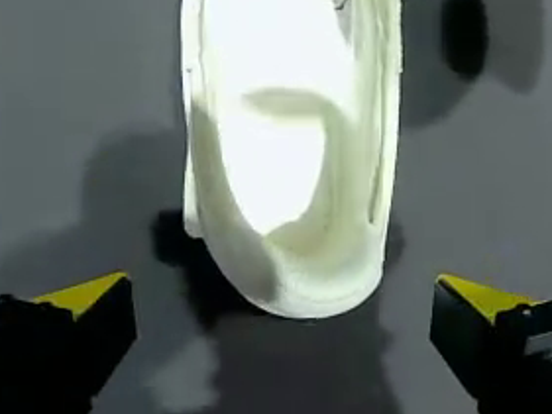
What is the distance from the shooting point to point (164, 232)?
8.87 inches

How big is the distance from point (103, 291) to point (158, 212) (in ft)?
0.444

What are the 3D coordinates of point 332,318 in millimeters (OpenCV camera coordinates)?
(33, 67, 241)

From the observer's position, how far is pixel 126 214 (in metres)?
0.222

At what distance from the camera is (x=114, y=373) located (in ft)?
0.761

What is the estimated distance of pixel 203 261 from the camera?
22.9 centimetres

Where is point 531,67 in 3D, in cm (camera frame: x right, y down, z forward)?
(17.7, -9.0, 23.7)

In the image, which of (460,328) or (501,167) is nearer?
(460,328)

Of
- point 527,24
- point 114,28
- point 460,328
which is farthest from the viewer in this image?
point 527,24

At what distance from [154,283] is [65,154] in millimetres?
88

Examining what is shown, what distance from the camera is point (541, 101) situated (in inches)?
9.44

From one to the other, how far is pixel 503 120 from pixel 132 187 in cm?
23.2

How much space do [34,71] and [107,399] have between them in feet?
0.677

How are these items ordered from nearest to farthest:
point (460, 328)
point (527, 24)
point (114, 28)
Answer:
point (460, 328)
point (114, 28)
point (527, 24)

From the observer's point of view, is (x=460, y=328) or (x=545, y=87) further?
(x=545, y=87)

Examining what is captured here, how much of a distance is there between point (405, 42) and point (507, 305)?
0.625ft

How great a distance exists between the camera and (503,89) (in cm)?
23.6

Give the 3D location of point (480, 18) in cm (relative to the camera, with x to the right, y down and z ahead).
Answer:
(13.5, -12.0, 22.9)

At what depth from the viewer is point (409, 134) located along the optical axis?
23.2 centimetres

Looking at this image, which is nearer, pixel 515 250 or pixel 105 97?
pixel 105 97

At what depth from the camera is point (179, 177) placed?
0.730 ft

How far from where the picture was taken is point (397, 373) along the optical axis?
24.9 centimetres

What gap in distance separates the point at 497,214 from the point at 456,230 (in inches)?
1.30
